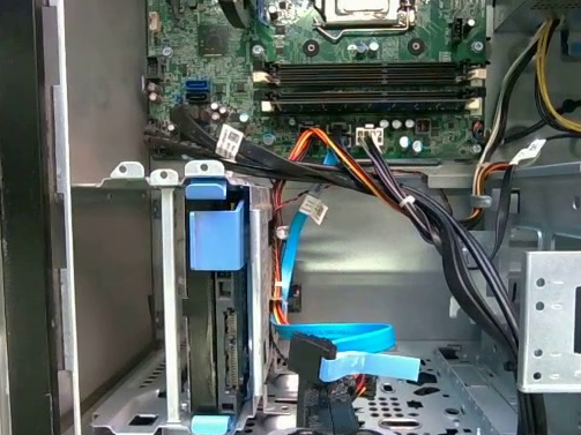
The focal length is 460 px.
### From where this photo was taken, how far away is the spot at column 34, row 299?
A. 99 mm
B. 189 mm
B

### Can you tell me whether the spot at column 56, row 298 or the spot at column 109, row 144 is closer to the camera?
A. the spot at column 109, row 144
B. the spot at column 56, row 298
B

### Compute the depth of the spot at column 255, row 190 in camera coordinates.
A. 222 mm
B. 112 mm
A

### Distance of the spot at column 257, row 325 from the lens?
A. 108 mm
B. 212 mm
B

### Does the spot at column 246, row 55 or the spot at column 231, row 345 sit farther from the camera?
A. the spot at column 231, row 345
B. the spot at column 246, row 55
B

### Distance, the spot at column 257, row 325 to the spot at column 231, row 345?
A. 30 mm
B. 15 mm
B

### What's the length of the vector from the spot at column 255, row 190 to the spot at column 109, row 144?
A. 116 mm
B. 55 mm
A

